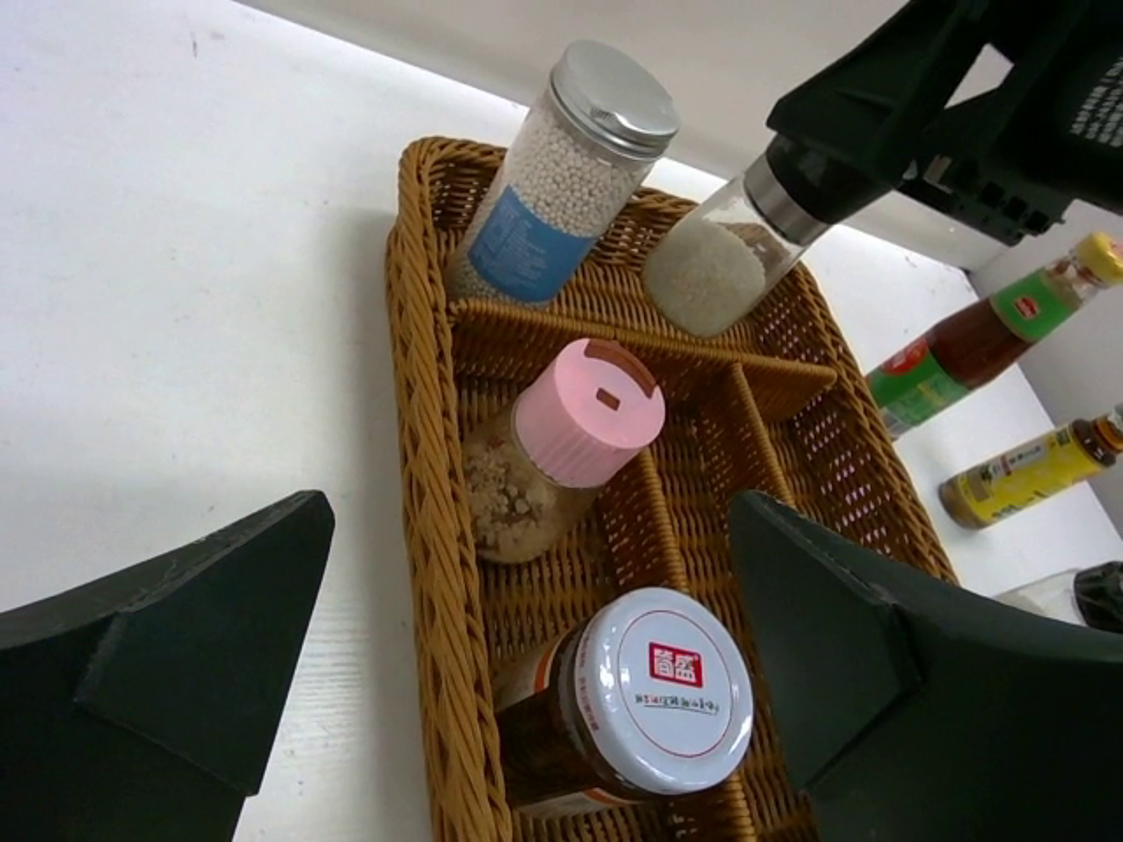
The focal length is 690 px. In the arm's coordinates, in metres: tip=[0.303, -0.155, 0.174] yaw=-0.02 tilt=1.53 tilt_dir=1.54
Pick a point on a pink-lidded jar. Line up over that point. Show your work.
Pink-lidded jar: at (539, 460)
Spot straight below the gripper: (349, 697)
Offset right in the image ≈ 0.037 m
Offset up in the image ≈ 0.067 m
Image right, in the arm's axes = (cos(yaw), sin(yaw)) = (cos(-0.02), sin(-0.02)) = (1.000, -0.020)
Image up, in the arm's axes = (-sin(yaw), cos(yaw)) = (0.020, 1.000)
Move = offset right · image right + offset up · image up = 0.037 · (1.000, -0.020) + 0.067 · (0.020, 1.000) = (0.038, 0.066) m
Goal = tip + move = (0.303, -0.155) + (0.038, 0.066) = (0.341, -0.089) m
Length of the move = √(0.038² + 0.066²) = 0.076 m
Already lined up (within 0.02 m)? 0.076 ≥ 0.02, so no
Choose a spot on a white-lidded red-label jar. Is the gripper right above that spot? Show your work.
White-lidded red-label jar: at (629, 711)
Spot straight below the gripper: (349, 697)
Offset right in the image ≈ 0.062 m
Offset up in the image ≈ -0.022 m
Image right, in the arm's axes = (cos(yaw), sin(yaw)) = (cos(-0.02), sin(-0.02)) = (1.000, -0.020)
Image up, in the arm's axes = (-sin(yaw), cos(yaw)) = (0.020, 1.000)
Move = offset right · image right + offset up · image up = 0.062 · (1.000, -0.020) + (-0.022) · (0.020, 1.000) = (0.062, -0.023) m
Goal = tip + move = (0.303, -0.155) + (0.062, -0.023) = (0.365, -0.178) m
Length of the move = √(0.062² + (-0.023)²) = 0.066 m
Lined up (within 0.02 m)? 0.066 ≥ 0.02, so no
